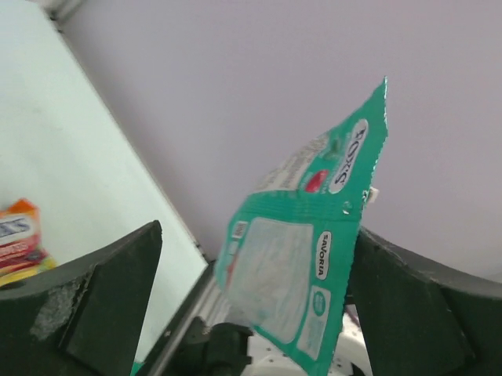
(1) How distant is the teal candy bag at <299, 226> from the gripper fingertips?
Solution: 0.027 meters
